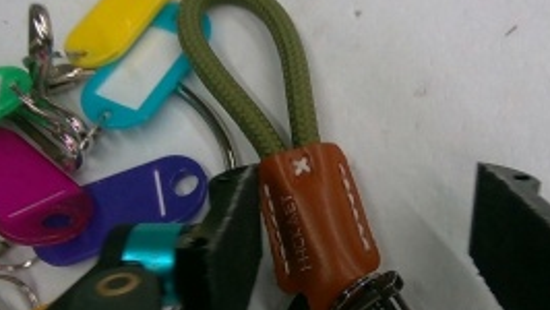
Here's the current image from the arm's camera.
> Between the point at (x=294, y=25) and the brown keychain @ (x=315, y=230), what's the distance?
The 3D distance between the point at (x=294, y=25) and the brown keychain @ (x=315, y=230) comes to 6.5 centimetres.
> Depth comparison between the point at (x=340, y=83) and the brown keychain @ (x=315, y=230): which is farther?
Of the point at (x=340, y=83) and the brown keychain @ (x=315, y=230), the one with the larger depth is the point at (x=340, y=83).
> Measure how far the point at (x=350, y=137) and the point at (x=317, y=120) are from each other.
The direct distance between the point at (x=350, y=137) and the point at (x=317, y=120) works out to 1.0 centimetres.
> The point at (x=532, y=158) — depth?
The distance from the camera to the point at (x=532, y=158) is 11.1 centimetres.
> Need depth of the point at (x=273, y=79) from the camera.
The range from the camera to the point at (x=273, y=79) is 13.2 centimetres.
> Work out how far the point at (x=418, y=42) is from the camera's viewpoint.
The point at (x=418, y=42) appears at a camera distance of 12.9 centimetres.
> How far back from the lens is the point at (x=294, y=25)?
The image puts the point at (x=294, y=25) at a depth of 13.4 centimetres.
> How far is the point at (x=317, y=120) from where the picture was taken?
Relative to the camera, the point at (x=317, y=120) sits at a depth of 12.5 centimetres.
